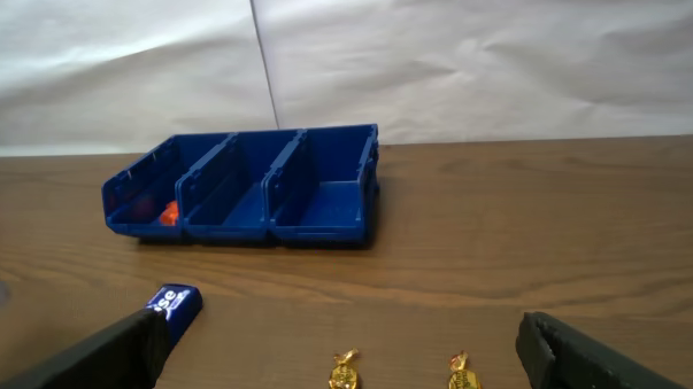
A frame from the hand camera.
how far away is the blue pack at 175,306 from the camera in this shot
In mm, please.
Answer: 318 mm
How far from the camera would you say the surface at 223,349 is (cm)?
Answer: 30.5 cm
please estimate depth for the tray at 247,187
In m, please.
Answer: 0.524 m
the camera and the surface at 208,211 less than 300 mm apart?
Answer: no
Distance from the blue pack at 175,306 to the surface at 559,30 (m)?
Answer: 0.547 m
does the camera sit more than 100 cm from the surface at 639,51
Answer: no
